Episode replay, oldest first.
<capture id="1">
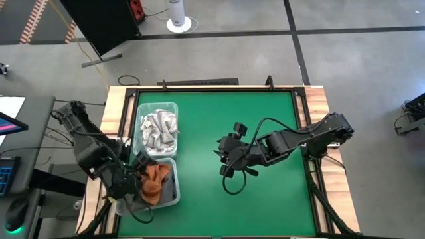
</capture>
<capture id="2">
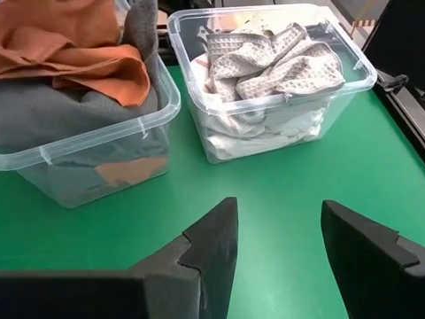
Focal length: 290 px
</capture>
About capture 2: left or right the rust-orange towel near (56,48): Left
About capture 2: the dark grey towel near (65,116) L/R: Left
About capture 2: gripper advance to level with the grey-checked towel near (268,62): 0.31 metres
